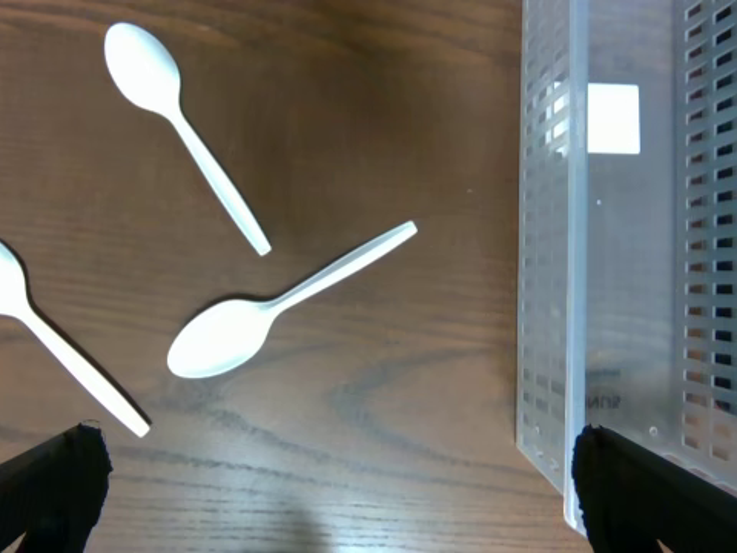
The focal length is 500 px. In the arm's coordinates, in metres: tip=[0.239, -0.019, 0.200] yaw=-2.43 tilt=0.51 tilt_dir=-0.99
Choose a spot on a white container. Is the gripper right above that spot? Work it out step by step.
White container: pixel (671, 206)
Where the gripper would land: (308, 348)
Gap right in the image ≈ 0.233 m
Gap up in the image ≈ 0.093 m
Image right, in the arm's axes = (cos(yaw), sin(yaw)) = (cos(-2.43), sin(-2.43)) = (-0.757, -0.653)
Image up, in the arm's axes = (-sin(yaw), cos(yaw)) = (0.653, -0.757)
Move = gap right × image right + gap up × image up = 0.233 × (-0.757, -0.653) + 0.093 × (0.653, -0.757) = (-0.116, -0.223) m
Target = tip + move = (0.239, -0.019) + (-0.116, -0.223) = (0.123, -0.242) m
Length of the move = √((-0.116)² + (-0.223)²) = 0.251 m
Lined up (within 0.02 m)? 0.251 ≥ 0.02, so no
